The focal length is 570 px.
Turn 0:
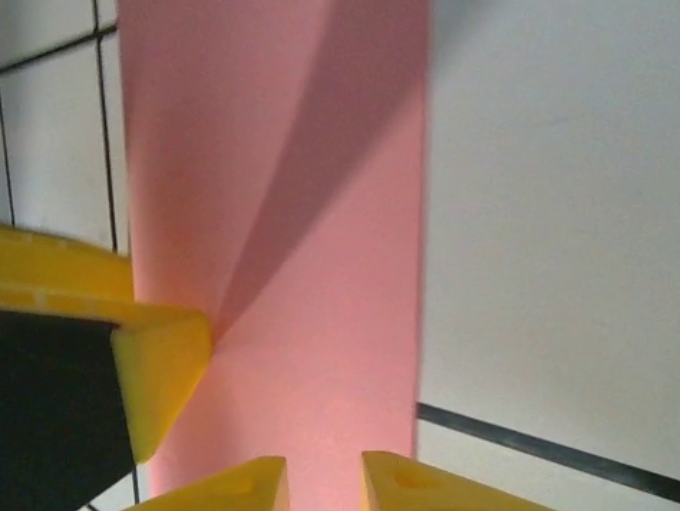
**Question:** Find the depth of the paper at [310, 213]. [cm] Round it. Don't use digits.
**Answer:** fourteen centimetres

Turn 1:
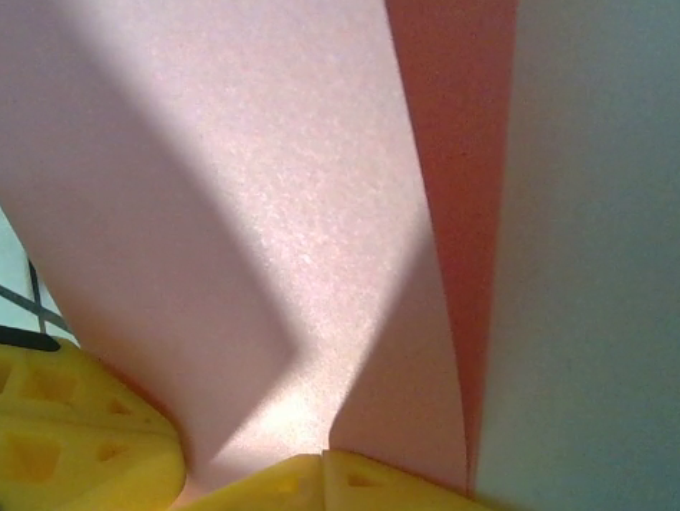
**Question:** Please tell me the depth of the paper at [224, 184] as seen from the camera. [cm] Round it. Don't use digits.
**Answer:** nine centimetres

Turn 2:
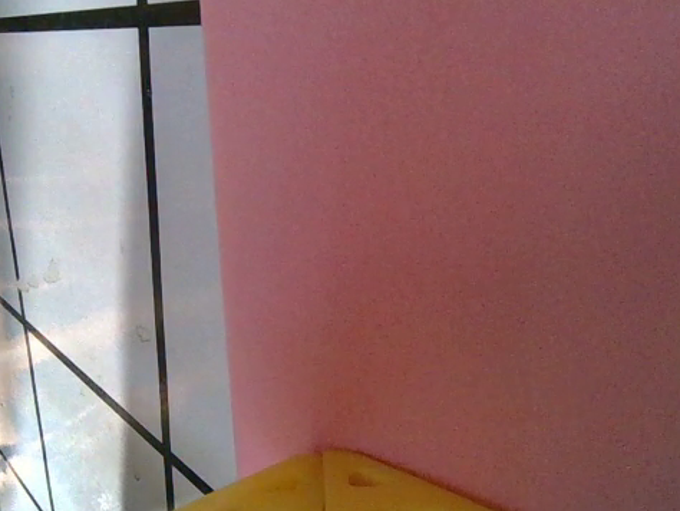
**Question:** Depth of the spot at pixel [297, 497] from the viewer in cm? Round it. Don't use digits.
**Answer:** seven centimetres

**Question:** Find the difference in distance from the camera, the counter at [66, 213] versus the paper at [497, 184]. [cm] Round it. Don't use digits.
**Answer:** nine centimetres

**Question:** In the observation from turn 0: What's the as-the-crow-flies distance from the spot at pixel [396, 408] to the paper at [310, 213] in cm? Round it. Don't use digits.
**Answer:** five centimetres

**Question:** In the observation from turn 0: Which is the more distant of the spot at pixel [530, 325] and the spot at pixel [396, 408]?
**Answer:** the spot at pixel [396, 408]

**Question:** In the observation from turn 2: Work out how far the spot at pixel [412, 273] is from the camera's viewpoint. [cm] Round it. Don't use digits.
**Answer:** seven centimetres

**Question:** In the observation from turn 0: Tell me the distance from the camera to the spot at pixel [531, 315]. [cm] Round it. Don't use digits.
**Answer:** eleven centimetres

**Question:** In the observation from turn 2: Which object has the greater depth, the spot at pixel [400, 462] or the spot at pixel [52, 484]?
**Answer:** the spot at pixel [52, 484]

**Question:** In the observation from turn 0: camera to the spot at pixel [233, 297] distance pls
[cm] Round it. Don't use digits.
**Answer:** sixteen centimetres

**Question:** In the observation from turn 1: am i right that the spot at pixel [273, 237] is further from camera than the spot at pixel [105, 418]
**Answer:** no

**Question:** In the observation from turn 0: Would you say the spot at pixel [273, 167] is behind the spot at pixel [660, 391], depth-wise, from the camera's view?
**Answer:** yes

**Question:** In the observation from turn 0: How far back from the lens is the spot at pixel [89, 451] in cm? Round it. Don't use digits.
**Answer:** twelve centimetres

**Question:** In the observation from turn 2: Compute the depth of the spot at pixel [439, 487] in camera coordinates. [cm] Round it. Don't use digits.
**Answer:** eight centimetres

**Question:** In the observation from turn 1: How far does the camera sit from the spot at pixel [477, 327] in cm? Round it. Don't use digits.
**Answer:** seven centimetres

